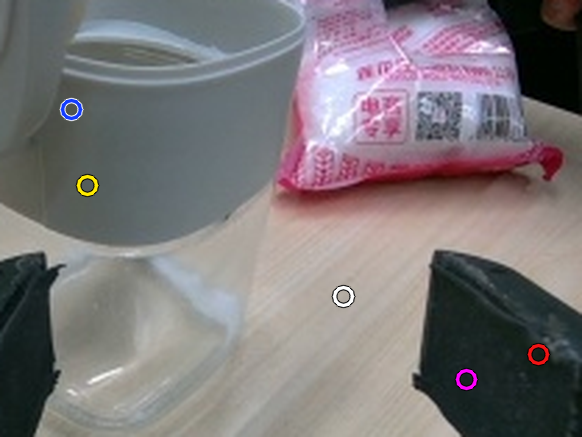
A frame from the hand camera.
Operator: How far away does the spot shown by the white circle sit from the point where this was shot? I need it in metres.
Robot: 0.229
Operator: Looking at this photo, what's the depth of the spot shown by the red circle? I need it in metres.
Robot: 0.078
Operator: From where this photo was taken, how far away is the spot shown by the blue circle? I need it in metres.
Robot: 0.103
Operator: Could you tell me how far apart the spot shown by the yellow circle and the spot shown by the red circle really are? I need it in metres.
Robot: 0.079
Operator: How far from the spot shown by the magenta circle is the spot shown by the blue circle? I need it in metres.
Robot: 0.078
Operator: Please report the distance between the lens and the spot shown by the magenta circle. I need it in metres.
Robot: 0.093
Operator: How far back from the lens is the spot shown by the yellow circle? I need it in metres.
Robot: 0.111
